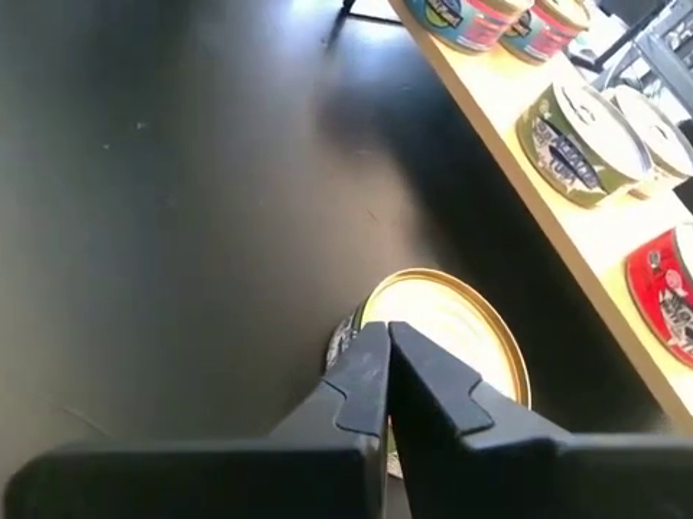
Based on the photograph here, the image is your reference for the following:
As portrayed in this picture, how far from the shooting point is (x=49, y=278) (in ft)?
0.540

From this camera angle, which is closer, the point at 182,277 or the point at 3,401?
the point at 3,401

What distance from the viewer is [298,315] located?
20.6cm

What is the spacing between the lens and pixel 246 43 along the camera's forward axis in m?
0.287

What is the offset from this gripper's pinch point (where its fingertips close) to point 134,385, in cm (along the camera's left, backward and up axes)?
(8.3, -5.1, -2.4)

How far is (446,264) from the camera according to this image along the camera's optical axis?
10.64 inches

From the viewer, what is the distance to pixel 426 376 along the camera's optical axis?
0.250 feet

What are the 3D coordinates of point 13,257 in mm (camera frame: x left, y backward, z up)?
(115, -163, 1)

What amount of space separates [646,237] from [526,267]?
0.289ft

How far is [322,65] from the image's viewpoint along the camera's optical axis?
314 millimetres

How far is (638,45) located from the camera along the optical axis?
282.3 cm

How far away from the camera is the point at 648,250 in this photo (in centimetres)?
26.9

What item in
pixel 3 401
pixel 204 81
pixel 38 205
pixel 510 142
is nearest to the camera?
pixel 3 401

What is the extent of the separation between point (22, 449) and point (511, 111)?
1.030 feet

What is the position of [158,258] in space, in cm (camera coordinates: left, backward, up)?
(7.5, -18.8, 0.0)

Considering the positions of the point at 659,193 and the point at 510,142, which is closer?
the point at 510,142

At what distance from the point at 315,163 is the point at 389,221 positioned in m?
0.052

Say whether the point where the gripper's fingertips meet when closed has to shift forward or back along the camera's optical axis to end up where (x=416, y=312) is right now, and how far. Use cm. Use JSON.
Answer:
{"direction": "forward", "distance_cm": 9.0}

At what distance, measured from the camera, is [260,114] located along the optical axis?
261mm

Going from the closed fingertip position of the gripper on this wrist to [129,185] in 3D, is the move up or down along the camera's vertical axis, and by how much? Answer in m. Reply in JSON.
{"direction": "up", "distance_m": 0.050}

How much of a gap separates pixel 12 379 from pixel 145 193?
8.7 centimetres

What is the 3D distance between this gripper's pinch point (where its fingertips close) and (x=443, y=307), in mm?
105

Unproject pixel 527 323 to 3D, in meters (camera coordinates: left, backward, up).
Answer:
(-0.108, -0.278, -0.038)

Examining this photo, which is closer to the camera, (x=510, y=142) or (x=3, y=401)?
(x=3, y=401)

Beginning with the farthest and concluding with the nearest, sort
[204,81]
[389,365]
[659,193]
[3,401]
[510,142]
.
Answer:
1. [659,193]
2. [510,142]
3. [204,81]
4. [3,401]
5. [389,365]

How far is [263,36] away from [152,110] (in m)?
0.109

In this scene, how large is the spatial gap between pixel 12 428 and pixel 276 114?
0.193 meters
